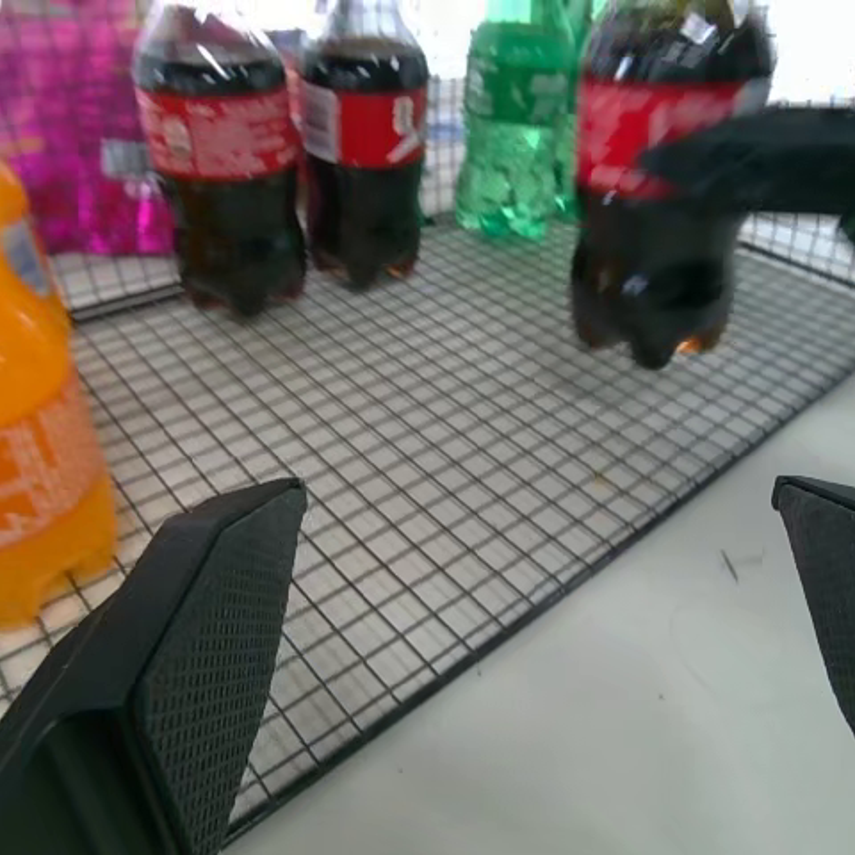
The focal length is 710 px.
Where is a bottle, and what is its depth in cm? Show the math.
Location: (214, 102)
Edge pixels: (154, 167), (298, 141)
Apparent size = √((298 − 154)² + (167 − 141)²) = 146 px
Real size ≈ 5.9 cm
Depth = focal length × real size ÷ apparent size = 710 × 5.9 ÷ 146 = 28.7 cm
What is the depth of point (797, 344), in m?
0.352
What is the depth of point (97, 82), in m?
0.340
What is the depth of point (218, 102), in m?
0.269
